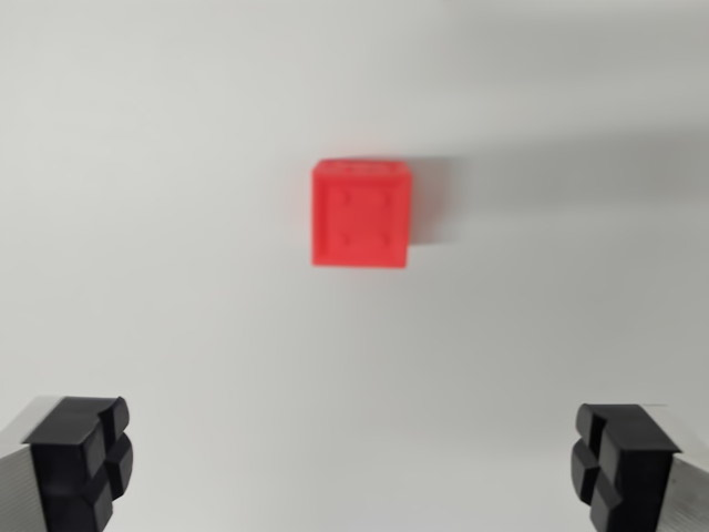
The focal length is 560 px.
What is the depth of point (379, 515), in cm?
42.2
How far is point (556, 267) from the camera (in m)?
0.36
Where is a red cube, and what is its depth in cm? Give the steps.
Position in the image: (360, 196)
Opposite edges: (312, 212), (409, 214)
Size in the image = √((409 - 312)² + (214 - 212)²) = 97 px
Actual size ≈ 5.2 cm
Distance = focal length · actual size / size in the image = 560 · 5.2 / 97 = 30.0 cm
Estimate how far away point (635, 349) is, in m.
0.38
